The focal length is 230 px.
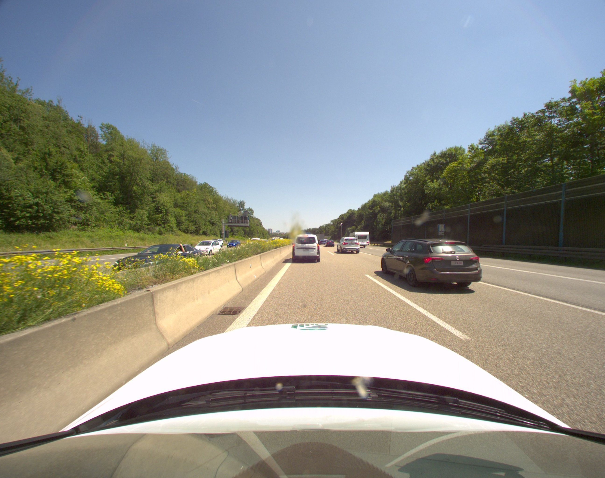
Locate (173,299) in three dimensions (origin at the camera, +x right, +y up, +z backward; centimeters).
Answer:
(-212, -96, -360)

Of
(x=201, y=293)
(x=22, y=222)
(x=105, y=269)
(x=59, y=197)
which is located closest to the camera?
(x=105, y=269)

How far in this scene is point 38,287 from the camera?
1922 mm

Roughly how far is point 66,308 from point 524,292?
9114 millimetres

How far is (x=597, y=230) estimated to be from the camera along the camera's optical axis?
39.9 ft

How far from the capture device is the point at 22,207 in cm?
2243

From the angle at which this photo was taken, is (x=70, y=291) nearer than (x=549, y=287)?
Yes

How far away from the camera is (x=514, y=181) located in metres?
21.4

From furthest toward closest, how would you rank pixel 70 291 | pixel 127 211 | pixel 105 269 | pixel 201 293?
1. pixel 127 211
2. pixel 201 293
3. pixel 105 269
4. pixel 70 291

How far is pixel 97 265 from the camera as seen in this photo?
2.65 metres

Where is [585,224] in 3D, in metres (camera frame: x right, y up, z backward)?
(15.63, 0.75, -12.68)

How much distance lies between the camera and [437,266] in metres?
5.94

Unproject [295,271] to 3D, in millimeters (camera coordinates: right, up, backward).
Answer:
(-528, -1568, -10722)

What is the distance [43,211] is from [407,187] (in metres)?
51.8

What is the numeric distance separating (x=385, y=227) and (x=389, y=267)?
194 ft

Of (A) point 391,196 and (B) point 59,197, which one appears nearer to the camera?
(B) point 59,197

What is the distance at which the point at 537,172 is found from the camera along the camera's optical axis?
752 inches

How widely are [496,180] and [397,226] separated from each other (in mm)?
18047

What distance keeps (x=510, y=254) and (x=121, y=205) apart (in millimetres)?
56782

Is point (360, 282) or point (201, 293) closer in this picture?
point (201, 293)

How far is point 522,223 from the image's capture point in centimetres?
1642

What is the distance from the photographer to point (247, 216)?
73.0 metres

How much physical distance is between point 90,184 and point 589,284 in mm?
54855
